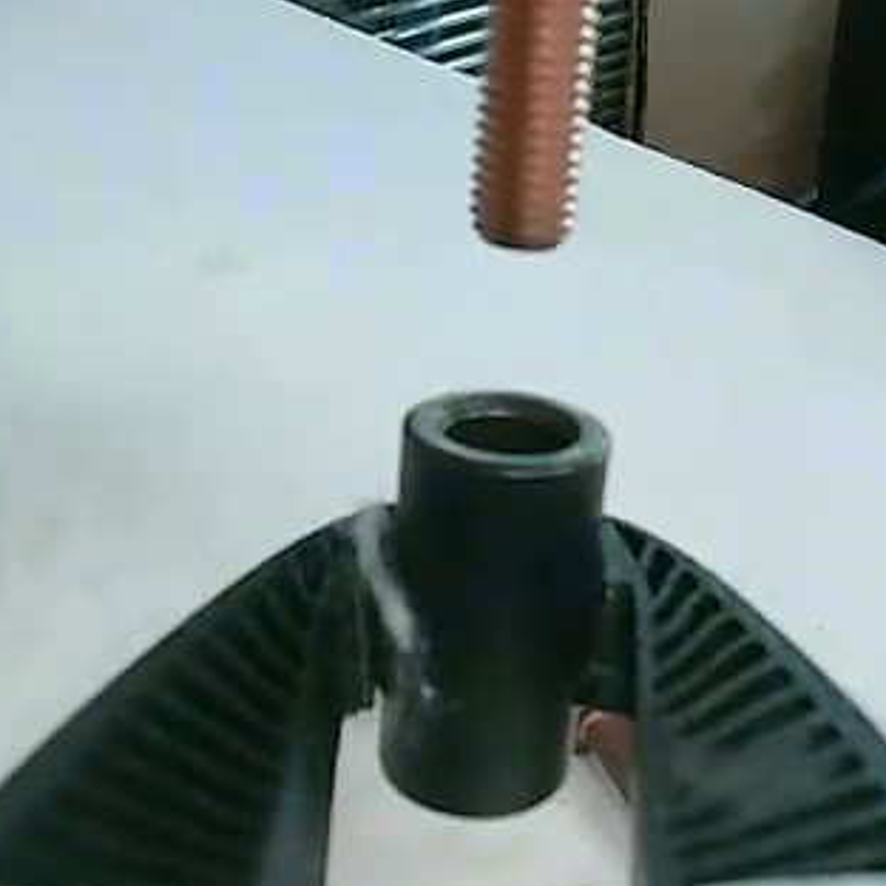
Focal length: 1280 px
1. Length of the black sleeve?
41 mm
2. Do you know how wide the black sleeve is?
22 mm
